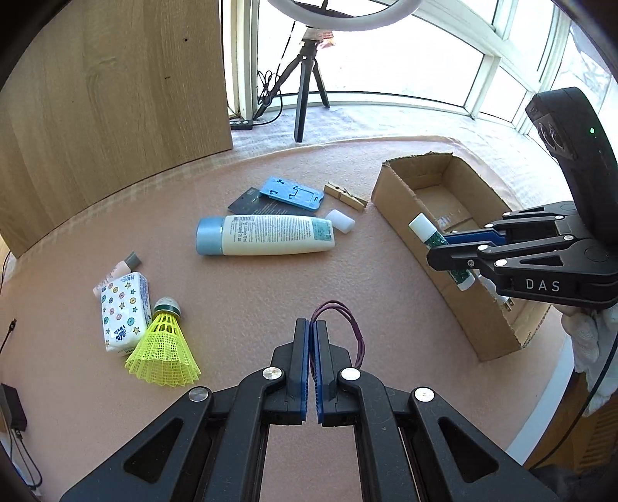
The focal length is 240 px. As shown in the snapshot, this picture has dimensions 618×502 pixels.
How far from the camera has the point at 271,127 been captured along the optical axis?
1.307 feet

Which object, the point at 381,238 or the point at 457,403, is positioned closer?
the point at 457,403

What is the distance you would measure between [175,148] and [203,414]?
14.93 inches

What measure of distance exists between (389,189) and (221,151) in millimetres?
275

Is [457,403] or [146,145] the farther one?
[146,145]

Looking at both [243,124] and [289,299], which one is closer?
[289,299]

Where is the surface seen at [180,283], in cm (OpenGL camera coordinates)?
(-13.5, -2.0, -22.1)

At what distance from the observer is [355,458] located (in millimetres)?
150

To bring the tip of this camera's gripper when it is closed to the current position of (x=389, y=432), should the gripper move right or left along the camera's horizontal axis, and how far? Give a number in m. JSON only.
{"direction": "right", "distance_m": 0.021}

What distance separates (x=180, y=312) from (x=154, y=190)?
0.682 ft

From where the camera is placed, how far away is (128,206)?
0.890ft

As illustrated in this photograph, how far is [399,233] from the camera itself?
27.2 centimetres

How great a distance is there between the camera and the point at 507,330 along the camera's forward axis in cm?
15.7

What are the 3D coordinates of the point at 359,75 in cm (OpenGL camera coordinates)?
(12.7, 49.3, -46.9)

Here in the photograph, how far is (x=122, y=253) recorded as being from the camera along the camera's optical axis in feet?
0.755

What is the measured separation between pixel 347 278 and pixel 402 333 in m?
0.079

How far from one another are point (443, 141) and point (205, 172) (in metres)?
0.523

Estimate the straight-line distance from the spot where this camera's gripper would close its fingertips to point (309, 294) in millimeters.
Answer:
98

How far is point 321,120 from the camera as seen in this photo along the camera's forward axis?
43.2cm

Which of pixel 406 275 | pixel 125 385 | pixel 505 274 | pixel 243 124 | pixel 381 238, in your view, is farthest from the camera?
pixel 243 124

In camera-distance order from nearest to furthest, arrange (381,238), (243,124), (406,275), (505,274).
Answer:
(505,274) < (406,275) < (381,238) < (243,124)

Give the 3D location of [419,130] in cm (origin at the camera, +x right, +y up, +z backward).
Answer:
(26.5, 32.5, -47.2)

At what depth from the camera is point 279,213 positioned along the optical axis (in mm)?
278

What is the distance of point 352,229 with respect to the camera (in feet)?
0.904

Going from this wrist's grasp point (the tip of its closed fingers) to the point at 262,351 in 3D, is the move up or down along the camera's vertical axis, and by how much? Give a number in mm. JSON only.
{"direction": "down", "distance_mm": 42}

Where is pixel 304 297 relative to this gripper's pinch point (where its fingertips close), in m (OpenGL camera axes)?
(-0.006, 0.002, -0.095)

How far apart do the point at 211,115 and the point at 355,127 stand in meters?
0.286
